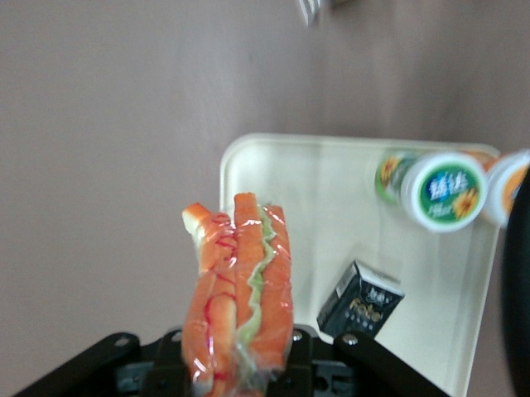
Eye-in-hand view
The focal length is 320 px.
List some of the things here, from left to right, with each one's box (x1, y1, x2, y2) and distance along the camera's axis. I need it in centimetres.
1. white tray: [220, 134, 499, 396]; 30.1 cm
2. black small box: [317, 260, 405, 337]; 29.2 cm
3. white lid plastic canister: [400, 152, 487, 232]; 21.8 cm
4. white lid plastic canister: [483, 150, 530, 227]; 21.7 cm

